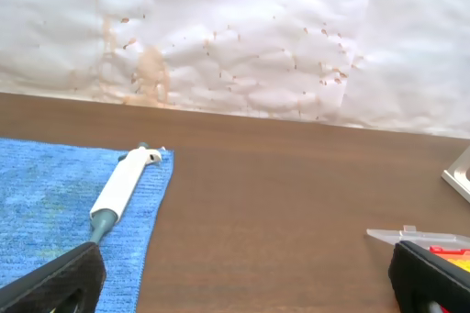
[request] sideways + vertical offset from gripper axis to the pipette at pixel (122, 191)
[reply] left 14.7 cm, down 11.7 cm
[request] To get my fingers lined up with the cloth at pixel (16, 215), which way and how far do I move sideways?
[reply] left 24.8 cm
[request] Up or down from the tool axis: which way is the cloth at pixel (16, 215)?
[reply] down
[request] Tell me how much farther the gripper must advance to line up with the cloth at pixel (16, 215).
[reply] 16.3 cm
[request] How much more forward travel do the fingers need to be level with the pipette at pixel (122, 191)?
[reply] 20.1 cm
